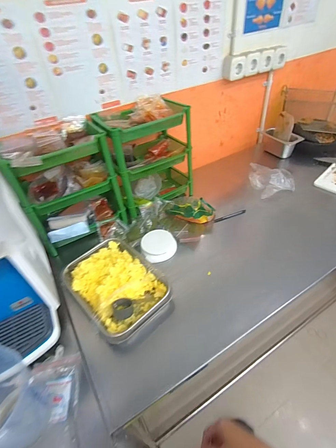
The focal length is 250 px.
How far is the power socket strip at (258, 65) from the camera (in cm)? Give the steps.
Endpoints: (222, 70), (286, 57)
True size ~ 28.1 cm
Size in the image = sqrt((286 - 222)**2 + (70 - 57)**2) = 65 px
Depth = focal length * true size / size in the image = 250 * 28.1 / 65 = 108.1 cm
